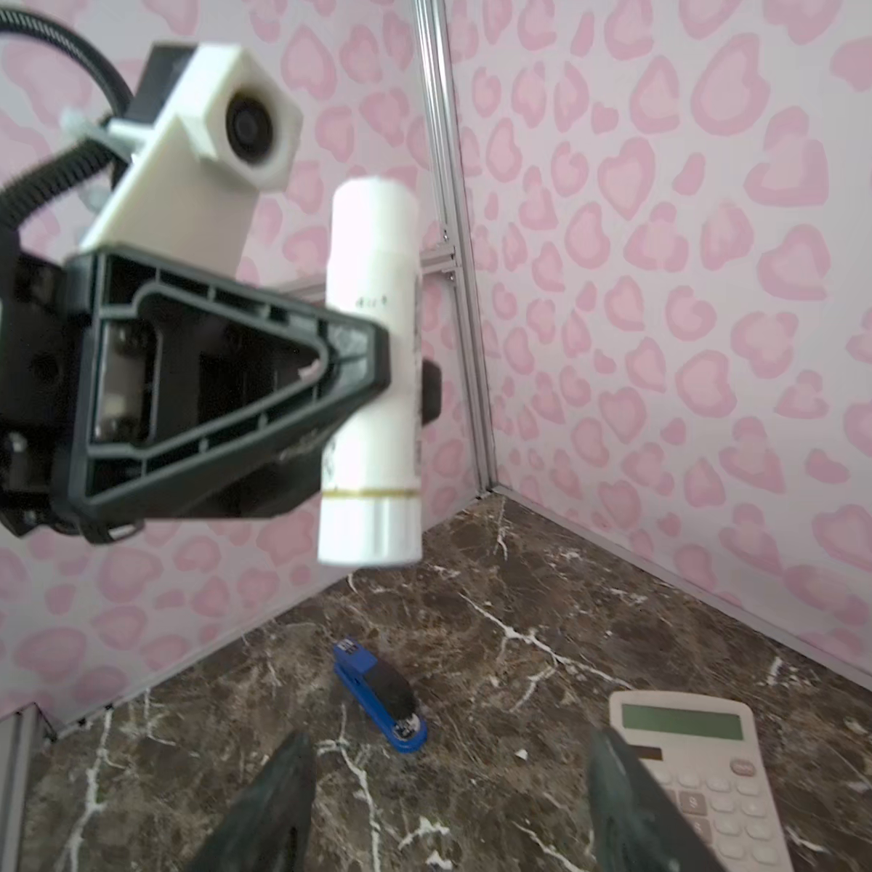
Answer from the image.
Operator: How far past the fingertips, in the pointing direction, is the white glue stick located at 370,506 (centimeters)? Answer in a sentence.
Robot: Measured along the approach axis, the fingertips are short of the white glue stick located at 370,506 by 3.0 centimeters.
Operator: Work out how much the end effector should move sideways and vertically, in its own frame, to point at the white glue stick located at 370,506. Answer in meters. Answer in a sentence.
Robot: To center the white glue stick located at 370,506 on the tool axis, the gripper moves 0.016 meters left and 0.025 meters up.
